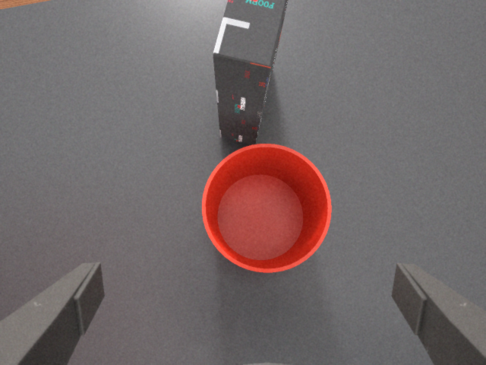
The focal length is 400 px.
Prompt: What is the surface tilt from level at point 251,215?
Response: 0°

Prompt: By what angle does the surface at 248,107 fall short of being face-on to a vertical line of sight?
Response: 90°

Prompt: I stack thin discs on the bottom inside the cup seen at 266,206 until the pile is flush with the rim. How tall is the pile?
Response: 5.9 centimetres

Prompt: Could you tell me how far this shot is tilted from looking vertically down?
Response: 12°

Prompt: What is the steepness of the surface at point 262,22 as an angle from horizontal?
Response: 0°

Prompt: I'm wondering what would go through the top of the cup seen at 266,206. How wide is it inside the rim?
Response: 8.0 centimetres

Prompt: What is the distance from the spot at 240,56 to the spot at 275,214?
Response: 15.0 centimetres

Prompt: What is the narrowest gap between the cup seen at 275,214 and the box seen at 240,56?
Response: 1.8 centimetres

